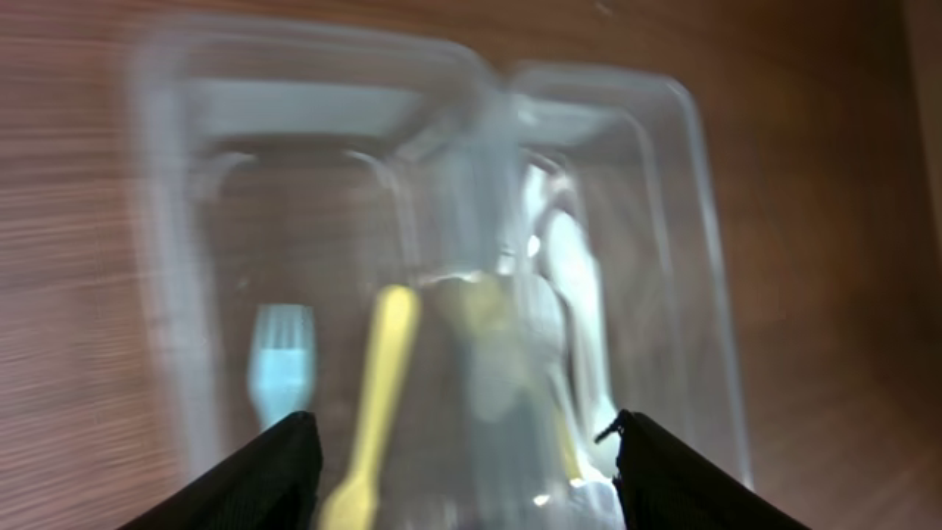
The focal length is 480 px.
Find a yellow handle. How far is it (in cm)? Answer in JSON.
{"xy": [398, 301], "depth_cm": 27.3}
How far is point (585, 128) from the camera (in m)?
0.31
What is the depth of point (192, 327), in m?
0.23
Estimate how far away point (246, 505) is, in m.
0.07
